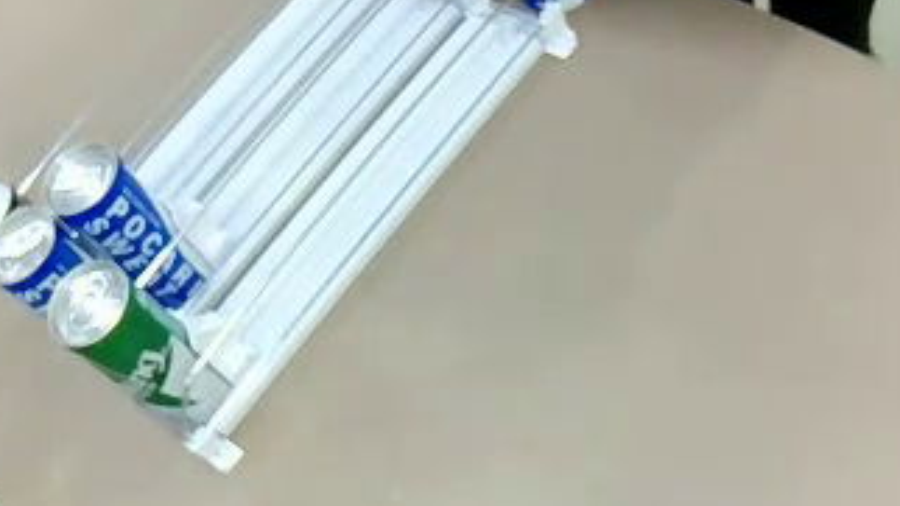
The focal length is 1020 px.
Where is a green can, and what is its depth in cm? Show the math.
Location: (104, 317)
Edge pixels: (110, 376), (166, 313)
Size in pixels = sqrt((166 - 110)^2 + (376 - 313)^2) = 84 px
True size: about 4.7 cm
Depth = focal length * true size / size in pixels = 1020 * 4.7 / 84 = 57.1 cm
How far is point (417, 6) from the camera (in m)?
0.73
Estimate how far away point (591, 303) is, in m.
0.60
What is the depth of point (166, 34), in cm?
81.3
